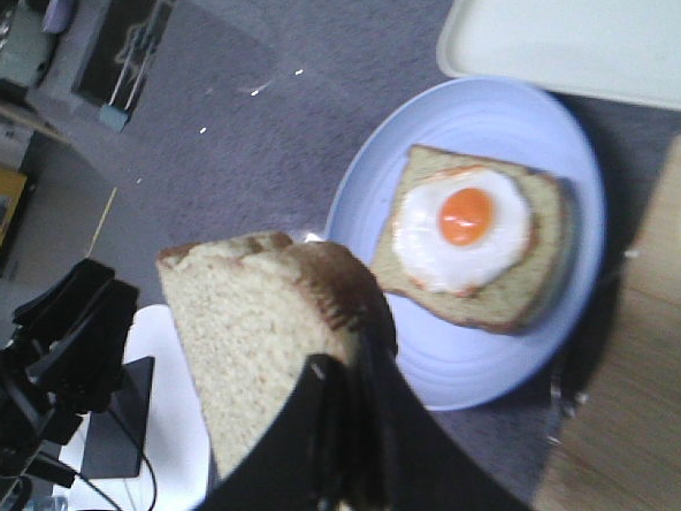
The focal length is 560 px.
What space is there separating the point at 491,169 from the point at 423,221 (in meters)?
0.054

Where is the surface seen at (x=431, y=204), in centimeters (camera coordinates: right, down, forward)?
(6.0, -3.4, 37.1)

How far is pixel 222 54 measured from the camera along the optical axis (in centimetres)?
77.5

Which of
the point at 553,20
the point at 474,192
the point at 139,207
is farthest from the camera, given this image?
the point at 139,207

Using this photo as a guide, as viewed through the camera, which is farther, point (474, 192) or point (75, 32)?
point (75, 32)

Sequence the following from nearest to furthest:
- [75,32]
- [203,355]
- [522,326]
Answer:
[203,355], [522,326], [75,32]

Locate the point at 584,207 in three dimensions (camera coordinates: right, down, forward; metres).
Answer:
(0.131, -0.026, 0.306)

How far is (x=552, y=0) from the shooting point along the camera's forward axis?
381 mm

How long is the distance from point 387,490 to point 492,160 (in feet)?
1.027

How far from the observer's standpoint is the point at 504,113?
361 millimetres

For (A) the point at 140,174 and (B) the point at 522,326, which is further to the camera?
(A) the point at 140,174

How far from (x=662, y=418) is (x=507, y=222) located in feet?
0.399

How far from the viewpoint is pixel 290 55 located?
635 millimetres

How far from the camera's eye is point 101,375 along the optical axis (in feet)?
1.291

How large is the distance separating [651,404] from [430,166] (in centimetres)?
19.9

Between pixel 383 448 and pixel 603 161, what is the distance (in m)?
0.296

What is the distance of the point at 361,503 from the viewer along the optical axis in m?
0.096

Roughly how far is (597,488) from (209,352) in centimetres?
20.5

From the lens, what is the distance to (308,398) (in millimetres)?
93

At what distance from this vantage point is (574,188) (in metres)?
0.316

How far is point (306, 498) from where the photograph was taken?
0.067 metres

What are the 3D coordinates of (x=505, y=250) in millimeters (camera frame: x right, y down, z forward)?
(92, -3, 318)

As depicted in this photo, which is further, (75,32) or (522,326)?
(75,32)
